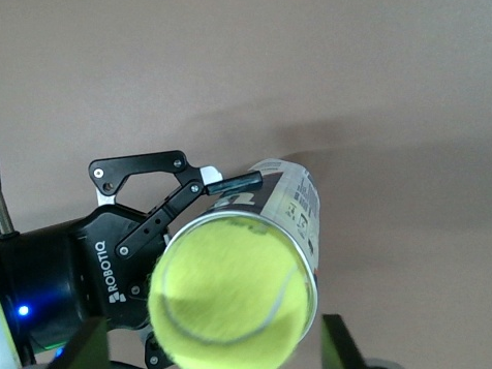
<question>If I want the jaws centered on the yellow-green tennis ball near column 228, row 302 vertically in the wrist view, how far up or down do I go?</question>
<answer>12 millimeters up in the wrist view.</answer>
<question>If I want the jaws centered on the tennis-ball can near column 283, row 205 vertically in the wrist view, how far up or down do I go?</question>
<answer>39 millimeters up in the wrist view.</answer>
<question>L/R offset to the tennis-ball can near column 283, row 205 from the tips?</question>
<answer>Just about 35 millimeters right.</answer>
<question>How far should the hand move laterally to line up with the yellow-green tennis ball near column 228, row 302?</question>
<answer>It comes to 6 millimeters right.</answer>
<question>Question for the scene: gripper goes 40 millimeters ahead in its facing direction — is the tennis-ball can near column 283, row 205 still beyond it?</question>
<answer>Yep.</answer>
